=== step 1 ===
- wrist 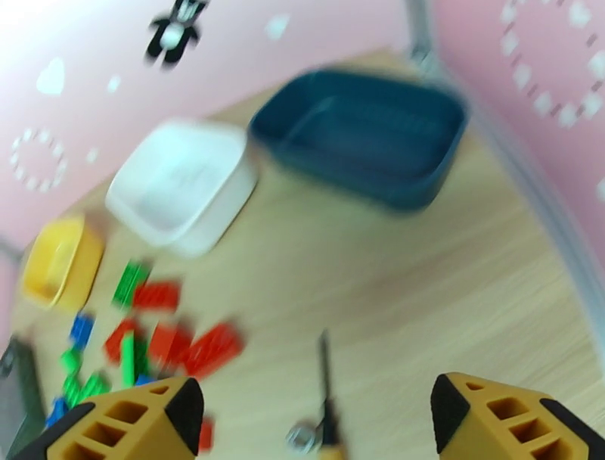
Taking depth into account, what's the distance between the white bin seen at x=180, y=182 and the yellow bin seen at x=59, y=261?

35 centimeters

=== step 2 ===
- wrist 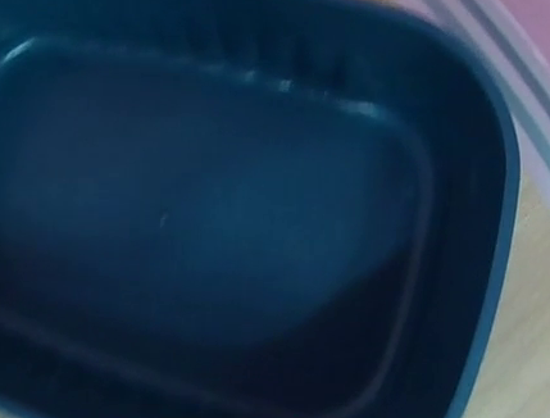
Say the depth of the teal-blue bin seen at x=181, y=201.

22 centimeters

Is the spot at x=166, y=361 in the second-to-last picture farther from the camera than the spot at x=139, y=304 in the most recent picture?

yep

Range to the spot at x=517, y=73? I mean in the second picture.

27 centimeters

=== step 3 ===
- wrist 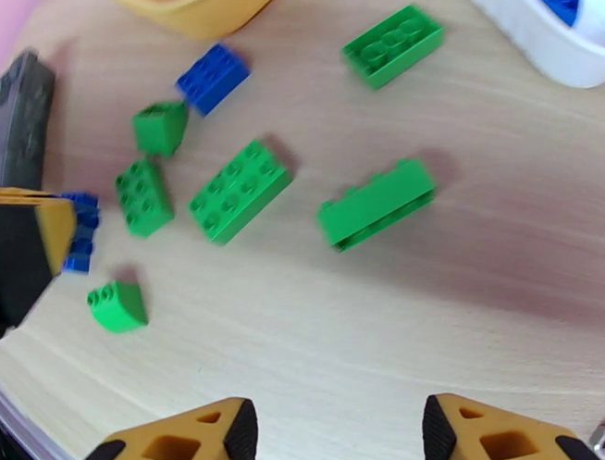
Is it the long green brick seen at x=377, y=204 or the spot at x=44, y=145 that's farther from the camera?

the spot at x=44, y=145

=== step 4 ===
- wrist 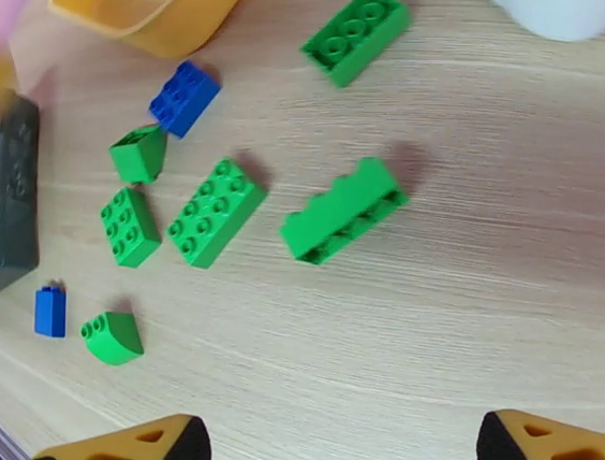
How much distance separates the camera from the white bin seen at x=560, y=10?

18 centimeters

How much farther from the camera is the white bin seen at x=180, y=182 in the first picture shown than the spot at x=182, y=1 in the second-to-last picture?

24 centimeters

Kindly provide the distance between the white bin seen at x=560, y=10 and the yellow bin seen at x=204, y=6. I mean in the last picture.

23 centimeters

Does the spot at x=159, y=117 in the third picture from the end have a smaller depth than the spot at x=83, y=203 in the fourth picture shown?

yep

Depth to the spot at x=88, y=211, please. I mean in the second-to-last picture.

27 centimeters

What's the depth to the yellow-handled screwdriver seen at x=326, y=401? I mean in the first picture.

25 centimeters

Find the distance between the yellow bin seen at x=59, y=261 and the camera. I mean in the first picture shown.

49 centimeters

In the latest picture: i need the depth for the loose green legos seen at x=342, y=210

22 centimeters

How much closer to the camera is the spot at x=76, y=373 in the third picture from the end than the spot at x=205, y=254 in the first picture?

17 centimeters

